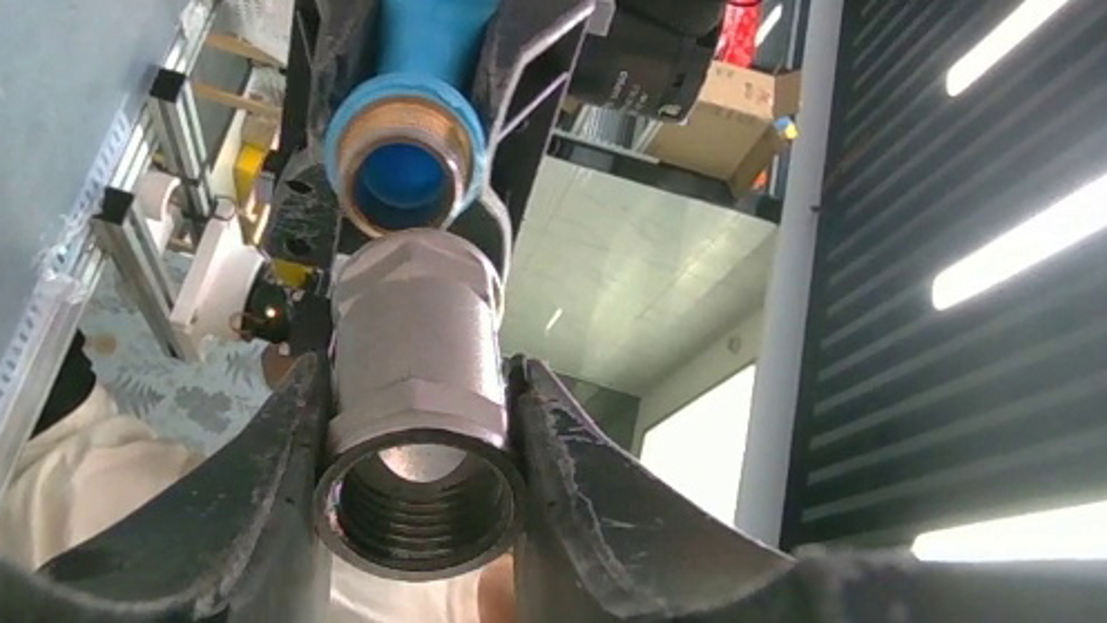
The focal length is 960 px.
Prompt: In the real world, how long is the grey fitting at pixel (420, 483)? A rough figure will do.
Response: 49 mm.

Prompt: How wide should I open the fingers to get around the grey fitting at pixel (420, 483)? A rough figure will do.
Response: The grey fitting at pixel (420, 483): about 21 mm.

Prompt: depth from camera for the grey fitting at pixel (420, 483)
A rough figure will do.
Response: Looks like 122 mm.

